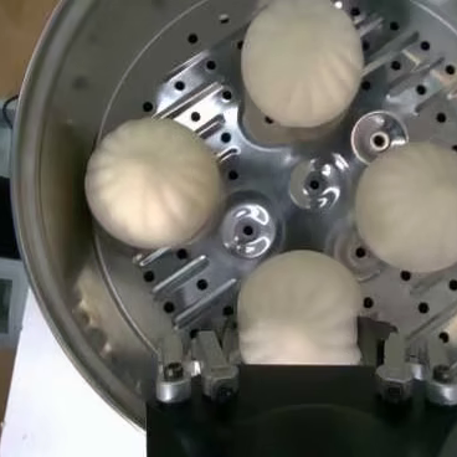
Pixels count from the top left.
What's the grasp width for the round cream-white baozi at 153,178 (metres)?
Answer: Looks like 0.070 metres.
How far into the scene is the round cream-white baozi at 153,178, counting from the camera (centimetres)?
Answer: The round cream-white baozi at 153,178 sits about 21.5 centimetres away.
